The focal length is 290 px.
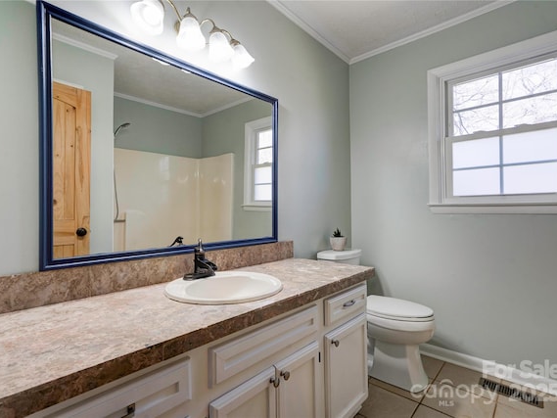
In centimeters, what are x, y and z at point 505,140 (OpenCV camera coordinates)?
(154, -46, 204)

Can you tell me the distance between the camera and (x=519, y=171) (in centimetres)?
198

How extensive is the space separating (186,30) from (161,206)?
2.68ft

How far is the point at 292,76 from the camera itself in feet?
6.83

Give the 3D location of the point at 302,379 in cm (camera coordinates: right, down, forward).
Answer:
(10, 68, 118)

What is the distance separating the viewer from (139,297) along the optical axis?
1067 mm

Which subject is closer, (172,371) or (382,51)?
(172,371)

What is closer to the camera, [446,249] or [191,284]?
[191,284]

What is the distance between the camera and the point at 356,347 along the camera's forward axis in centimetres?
152

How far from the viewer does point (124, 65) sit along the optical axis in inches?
49.0

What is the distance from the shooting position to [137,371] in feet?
2.22

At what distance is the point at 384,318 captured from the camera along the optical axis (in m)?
1.88

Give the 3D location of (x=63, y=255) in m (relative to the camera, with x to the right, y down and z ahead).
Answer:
(-0.78, 0.17, 1.04)

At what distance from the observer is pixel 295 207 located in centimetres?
209

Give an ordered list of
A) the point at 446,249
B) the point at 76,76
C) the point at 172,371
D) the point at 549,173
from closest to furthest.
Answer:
the point at 172,371, the point at 76,76, the point at 549,173, the point at 446,249

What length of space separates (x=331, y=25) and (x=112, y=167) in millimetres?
1896

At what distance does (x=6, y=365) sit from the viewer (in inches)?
23.3

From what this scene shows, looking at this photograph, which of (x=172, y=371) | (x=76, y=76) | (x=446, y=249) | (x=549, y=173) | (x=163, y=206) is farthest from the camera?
(x=446, y=249)

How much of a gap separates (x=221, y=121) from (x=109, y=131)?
59 cm

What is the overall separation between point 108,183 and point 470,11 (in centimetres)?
256

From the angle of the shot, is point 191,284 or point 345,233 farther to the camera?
point 345,233

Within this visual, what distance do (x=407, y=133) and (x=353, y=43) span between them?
87 centimetres

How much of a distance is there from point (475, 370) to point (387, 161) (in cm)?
165
